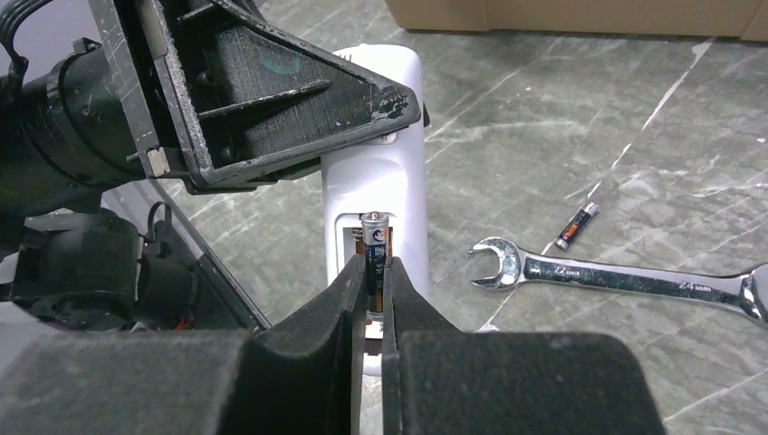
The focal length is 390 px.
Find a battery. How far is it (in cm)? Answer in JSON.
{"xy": [588, 212], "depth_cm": 29.8}
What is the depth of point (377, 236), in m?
0.140
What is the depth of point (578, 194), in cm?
31.3
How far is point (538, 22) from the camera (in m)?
0.357
